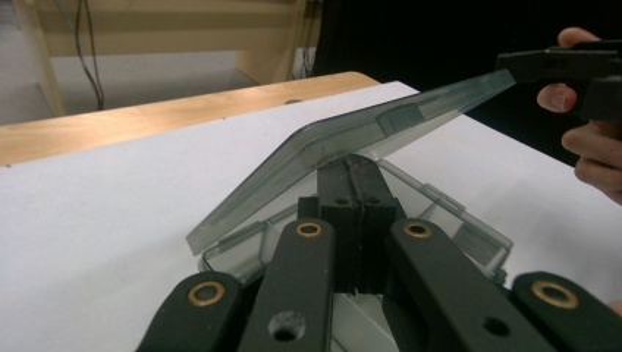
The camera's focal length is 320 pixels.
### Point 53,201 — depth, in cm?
24 cm.

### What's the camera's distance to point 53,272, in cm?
Somewhere near 20 cm.

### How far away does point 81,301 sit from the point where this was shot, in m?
It's roughly 0.19 m from the lens.

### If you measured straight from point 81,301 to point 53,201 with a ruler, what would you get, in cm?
The distance is about 10 cm.

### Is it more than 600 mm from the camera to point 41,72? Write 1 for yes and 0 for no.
1

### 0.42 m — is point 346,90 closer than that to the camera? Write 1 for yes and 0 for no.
0

